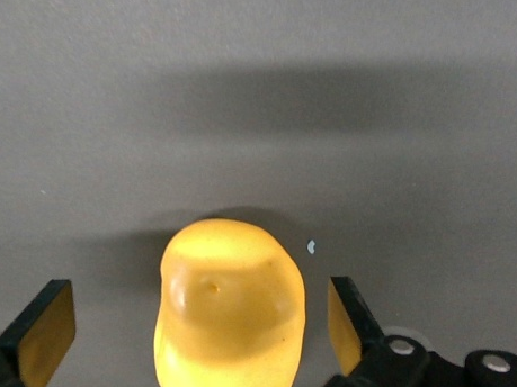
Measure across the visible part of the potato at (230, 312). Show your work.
True span ≈ 5.9 cm
Opposite edges: (158, 312), (305, 312)
Span in pixels = 305 - 158 = 147 px
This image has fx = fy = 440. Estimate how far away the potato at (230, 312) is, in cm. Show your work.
Distance = focal length * true span / span in pixels = 440 * 5.9 / 147 = 17.7 cm
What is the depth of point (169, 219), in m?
0.20
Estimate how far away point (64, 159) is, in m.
0.19
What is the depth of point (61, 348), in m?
0.14
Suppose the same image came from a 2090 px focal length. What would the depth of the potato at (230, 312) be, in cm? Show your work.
Distance = focal length * true span / span in pixels = 2090 * 5.9 / 147 = 83.9 cm
